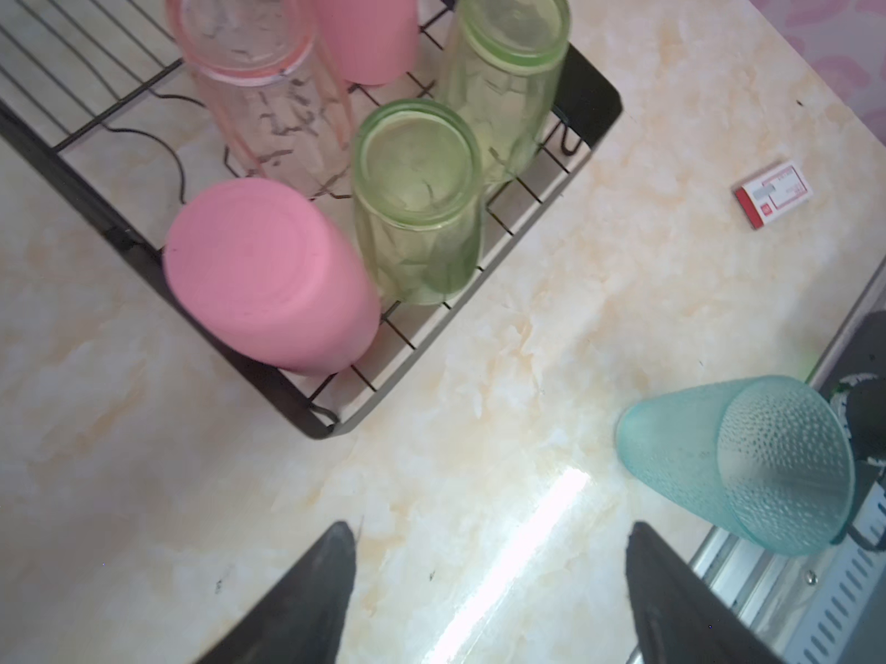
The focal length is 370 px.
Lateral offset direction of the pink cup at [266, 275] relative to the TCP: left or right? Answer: Left, that's it.
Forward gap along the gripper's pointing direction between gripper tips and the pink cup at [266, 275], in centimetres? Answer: The pink cup at [266, 275]: 7.6 centimetres.
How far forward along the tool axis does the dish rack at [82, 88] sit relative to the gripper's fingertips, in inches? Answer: Approximately 9.6 inches.
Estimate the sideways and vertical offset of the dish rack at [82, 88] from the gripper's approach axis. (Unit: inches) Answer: Move 10.9 inches left and 4.5 inches up.
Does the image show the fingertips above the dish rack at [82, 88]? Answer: No.
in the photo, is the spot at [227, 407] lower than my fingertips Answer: No.
